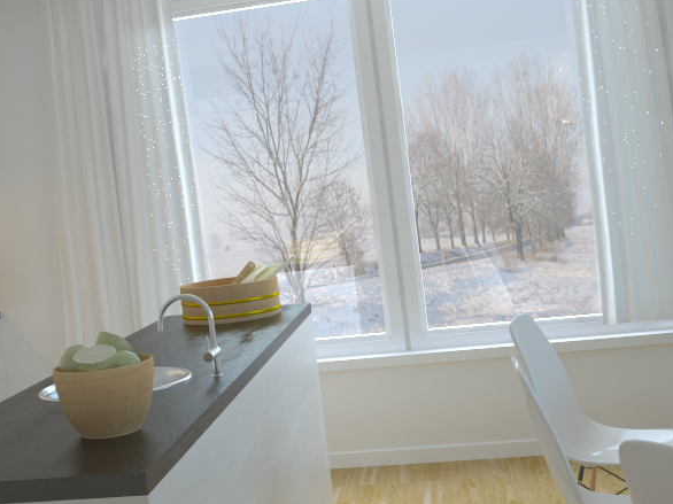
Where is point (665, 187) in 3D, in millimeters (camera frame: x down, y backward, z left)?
(-300, -4829, -1501)

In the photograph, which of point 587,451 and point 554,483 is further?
point 554,483

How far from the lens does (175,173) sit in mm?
5104

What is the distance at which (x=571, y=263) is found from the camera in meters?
5.10

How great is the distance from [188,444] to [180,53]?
3525 mm

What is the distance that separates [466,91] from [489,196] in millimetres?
535

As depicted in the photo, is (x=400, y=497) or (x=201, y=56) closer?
(x=400, y=497)

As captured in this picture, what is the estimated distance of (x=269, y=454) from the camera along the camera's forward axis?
2.87 metres

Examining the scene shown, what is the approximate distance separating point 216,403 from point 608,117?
3203mm

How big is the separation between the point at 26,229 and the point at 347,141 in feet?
5.74

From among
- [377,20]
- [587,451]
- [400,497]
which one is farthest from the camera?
[377,20]

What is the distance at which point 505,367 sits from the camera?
5077mm

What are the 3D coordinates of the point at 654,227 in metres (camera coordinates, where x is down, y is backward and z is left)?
(-0.12, -4.87, -1.46)

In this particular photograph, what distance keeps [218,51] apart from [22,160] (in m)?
1.19

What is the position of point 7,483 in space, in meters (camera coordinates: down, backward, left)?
(0.40, -1.74, 0.57)

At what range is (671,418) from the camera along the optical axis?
5.02 m

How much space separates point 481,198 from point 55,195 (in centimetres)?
217

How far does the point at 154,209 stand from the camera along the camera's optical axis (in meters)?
5.08

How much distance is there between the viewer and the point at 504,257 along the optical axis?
5.13 m

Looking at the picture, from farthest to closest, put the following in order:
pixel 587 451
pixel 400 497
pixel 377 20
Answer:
1. pixel 377 20
2. pixel 400 497
3. pixel 587 451

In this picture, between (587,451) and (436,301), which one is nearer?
(587,451)

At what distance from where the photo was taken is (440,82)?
5099 millimetres

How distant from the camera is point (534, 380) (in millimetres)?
3403
